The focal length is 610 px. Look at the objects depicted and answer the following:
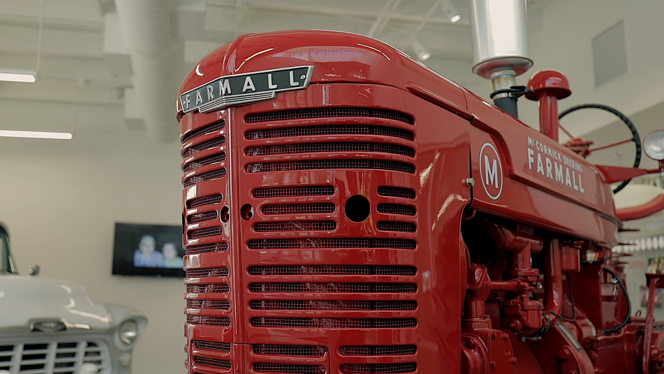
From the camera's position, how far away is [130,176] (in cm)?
1049

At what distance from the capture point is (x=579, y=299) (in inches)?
137

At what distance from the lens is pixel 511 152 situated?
7.89ft

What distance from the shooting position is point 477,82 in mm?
10567

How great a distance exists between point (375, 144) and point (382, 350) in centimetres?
60

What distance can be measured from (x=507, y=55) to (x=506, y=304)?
1.36 m

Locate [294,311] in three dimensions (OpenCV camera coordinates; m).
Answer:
(-0.11, 0.35, 1.74)

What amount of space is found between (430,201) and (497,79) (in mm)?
1574

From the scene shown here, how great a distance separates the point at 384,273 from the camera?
1.77 metres

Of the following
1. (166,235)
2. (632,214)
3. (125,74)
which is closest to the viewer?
(632,214)

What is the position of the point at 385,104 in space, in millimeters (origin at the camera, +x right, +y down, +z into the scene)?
(160, -248, 1837)

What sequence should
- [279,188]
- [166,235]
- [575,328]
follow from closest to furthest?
[279,188] < [575,328] < [166,235]

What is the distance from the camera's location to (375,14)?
8.41m

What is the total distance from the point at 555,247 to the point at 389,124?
1.45 m

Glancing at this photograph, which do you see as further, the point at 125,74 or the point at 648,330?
the point at 125,74

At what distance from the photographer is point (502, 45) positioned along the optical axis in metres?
3.24

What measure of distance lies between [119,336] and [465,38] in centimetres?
701

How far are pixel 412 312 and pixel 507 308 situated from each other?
0.86 meters

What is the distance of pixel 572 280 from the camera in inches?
139

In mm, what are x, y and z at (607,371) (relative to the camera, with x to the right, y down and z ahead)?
(1466, 981, 3270)

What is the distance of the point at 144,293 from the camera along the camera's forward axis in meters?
10.1

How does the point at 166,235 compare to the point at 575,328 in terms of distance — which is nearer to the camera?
the point at 575,328

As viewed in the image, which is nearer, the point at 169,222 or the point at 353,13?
the point at 353,13
